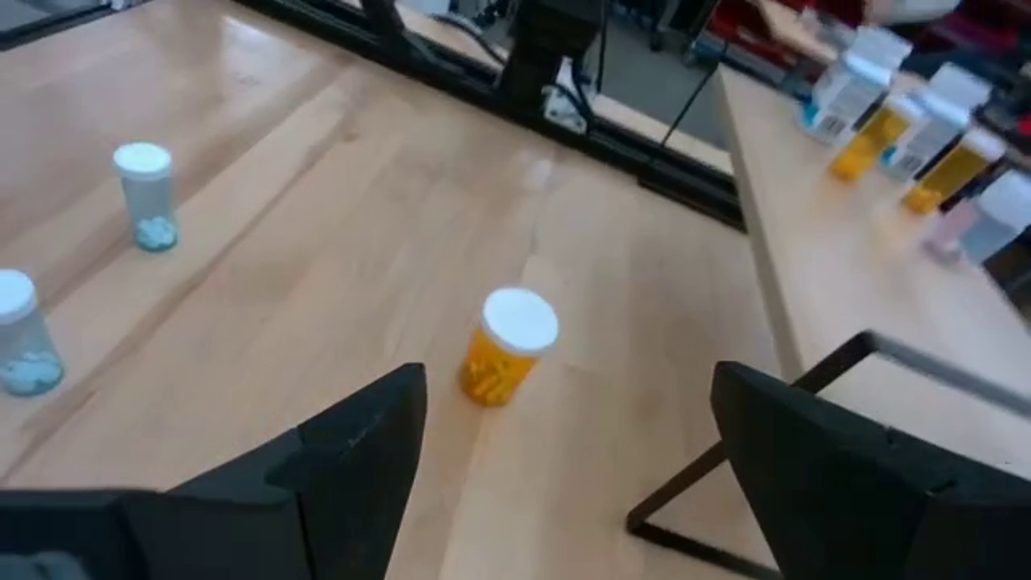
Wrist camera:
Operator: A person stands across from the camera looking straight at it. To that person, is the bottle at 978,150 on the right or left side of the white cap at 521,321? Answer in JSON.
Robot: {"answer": "left"}
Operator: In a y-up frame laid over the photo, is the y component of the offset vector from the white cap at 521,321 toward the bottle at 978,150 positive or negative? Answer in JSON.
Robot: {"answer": "positive"}
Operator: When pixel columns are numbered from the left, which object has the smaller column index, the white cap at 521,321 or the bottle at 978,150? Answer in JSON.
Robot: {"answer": "the white cap"}
